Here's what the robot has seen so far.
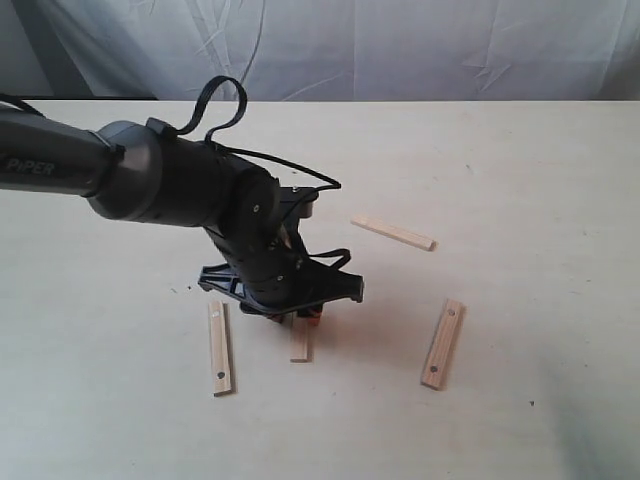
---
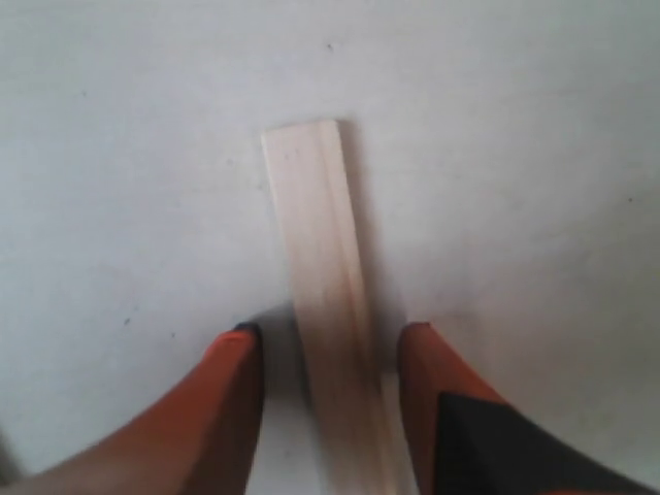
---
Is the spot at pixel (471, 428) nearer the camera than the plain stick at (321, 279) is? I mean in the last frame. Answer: yes
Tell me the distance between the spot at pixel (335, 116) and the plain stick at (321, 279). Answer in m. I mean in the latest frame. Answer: approximately 0.038 meters
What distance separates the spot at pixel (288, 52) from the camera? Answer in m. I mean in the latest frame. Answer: approximately 0.113 meters
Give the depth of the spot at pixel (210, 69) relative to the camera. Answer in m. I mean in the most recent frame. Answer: approximately 0.111 meters
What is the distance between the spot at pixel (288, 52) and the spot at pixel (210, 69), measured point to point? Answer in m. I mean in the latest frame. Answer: approximately 0.017 meters
